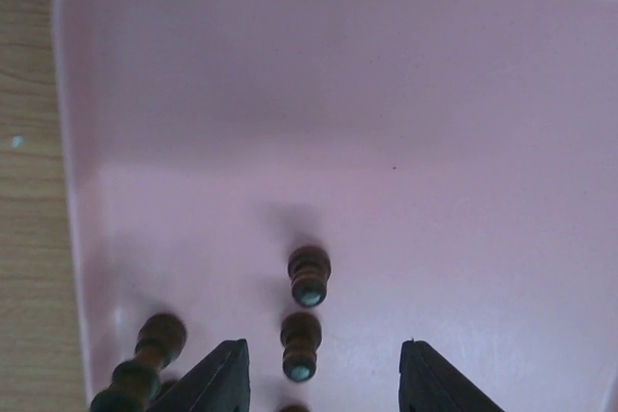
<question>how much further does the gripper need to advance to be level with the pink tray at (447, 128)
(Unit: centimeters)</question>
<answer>6.7 cm</answer>
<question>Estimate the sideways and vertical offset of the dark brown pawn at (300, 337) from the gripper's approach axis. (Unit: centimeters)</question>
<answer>left: 0.9 cm, down: 2.8 cm</answer>
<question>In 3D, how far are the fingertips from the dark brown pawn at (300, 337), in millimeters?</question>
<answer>52 mm</answer>
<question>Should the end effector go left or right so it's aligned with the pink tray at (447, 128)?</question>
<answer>right</answer>
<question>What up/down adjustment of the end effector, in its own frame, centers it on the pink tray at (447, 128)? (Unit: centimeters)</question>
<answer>up: 4.3 cm</answer>
